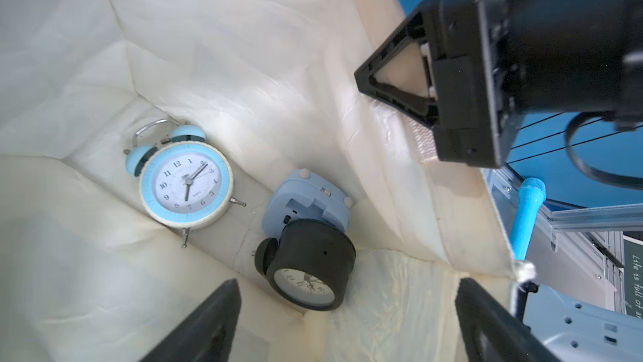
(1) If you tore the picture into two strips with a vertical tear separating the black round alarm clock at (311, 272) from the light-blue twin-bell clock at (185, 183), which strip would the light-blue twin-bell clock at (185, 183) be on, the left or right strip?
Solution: Left
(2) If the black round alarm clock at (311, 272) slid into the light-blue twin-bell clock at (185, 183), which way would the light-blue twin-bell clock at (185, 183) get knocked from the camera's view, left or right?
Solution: Left
